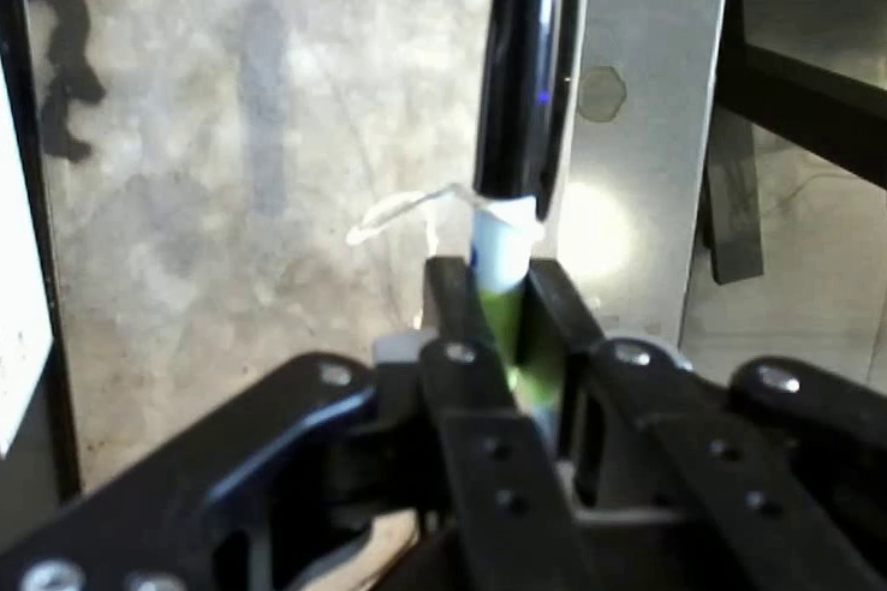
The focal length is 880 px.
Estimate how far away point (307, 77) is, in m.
0.271
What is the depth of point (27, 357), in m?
0.243
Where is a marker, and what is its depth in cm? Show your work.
Location: (535, 4)
Edges: (479, 109), (564, 121)
Size in the image = sqrt((564 - 479)^2 + (121 - 109)^2) = 86 px
Actual size: about 1.5 cm
Distance = focal length * actual size / size in the image = 880 * 1.5 / 86 = 15.3 cm
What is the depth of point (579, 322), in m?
0.142
